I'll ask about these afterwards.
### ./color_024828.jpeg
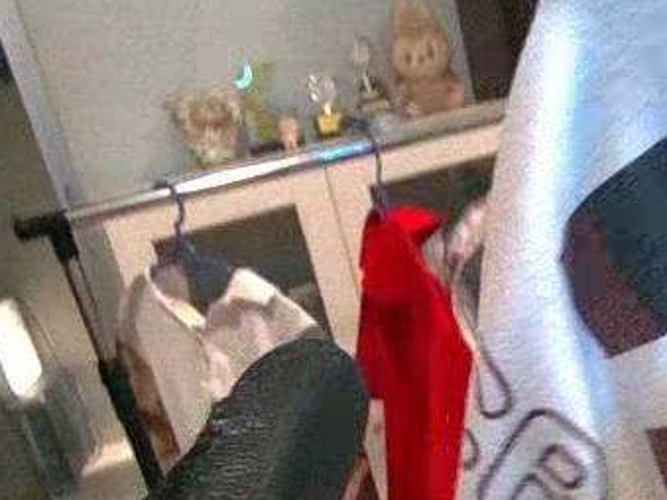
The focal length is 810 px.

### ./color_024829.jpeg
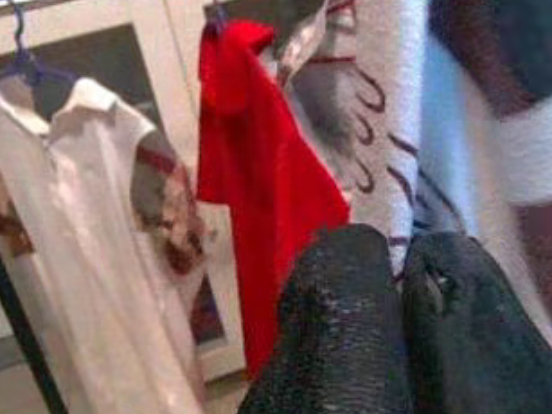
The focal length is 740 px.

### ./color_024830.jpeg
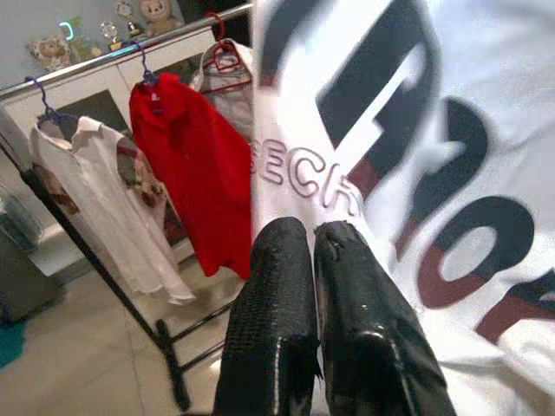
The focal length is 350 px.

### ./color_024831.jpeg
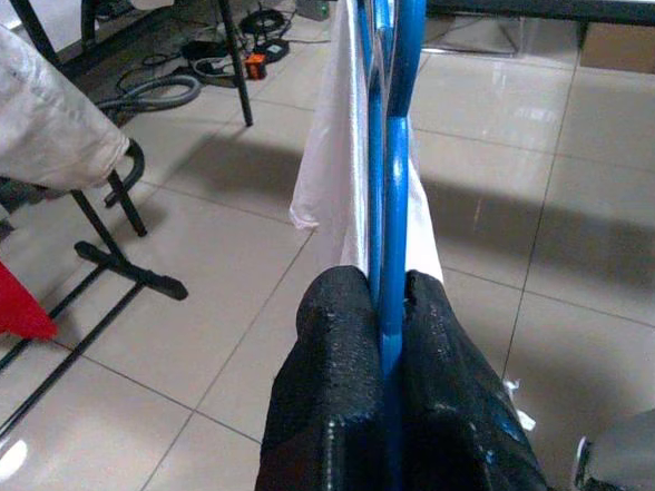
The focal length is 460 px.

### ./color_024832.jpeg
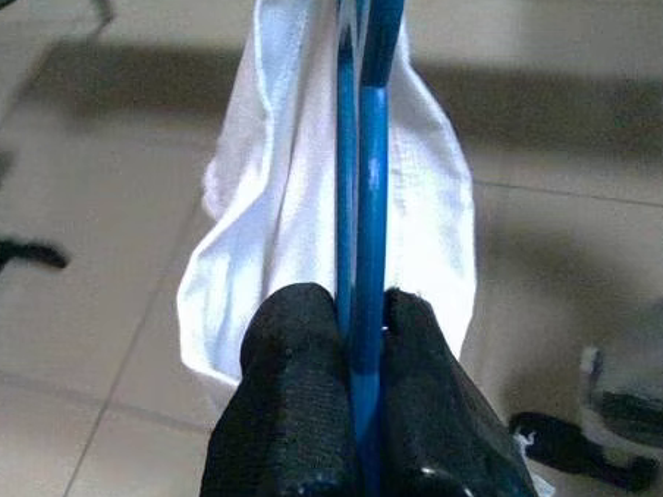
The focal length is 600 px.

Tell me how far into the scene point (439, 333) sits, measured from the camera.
7.7cm.
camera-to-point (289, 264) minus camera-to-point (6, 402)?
-76.6cm.
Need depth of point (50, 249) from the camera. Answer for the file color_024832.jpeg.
99.9cm.
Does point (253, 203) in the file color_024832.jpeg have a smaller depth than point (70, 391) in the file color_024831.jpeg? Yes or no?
Yes.
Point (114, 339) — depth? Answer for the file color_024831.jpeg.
100.2cm.
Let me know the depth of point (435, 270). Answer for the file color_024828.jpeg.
87.5cm.
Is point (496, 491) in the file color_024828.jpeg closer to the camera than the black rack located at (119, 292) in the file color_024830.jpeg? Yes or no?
Yes.
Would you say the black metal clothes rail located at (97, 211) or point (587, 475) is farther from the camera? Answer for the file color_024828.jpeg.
The black metal clothes rail located at (97, 211).
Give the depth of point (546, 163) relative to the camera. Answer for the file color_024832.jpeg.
108.9cm.
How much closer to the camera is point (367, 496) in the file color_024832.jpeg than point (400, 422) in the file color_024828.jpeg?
85.7cm.
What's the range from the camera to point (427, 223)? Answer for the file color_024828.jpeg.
86.1cm.
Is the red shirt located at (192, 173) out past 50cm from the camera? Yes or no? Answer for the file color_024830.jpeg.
Yes.
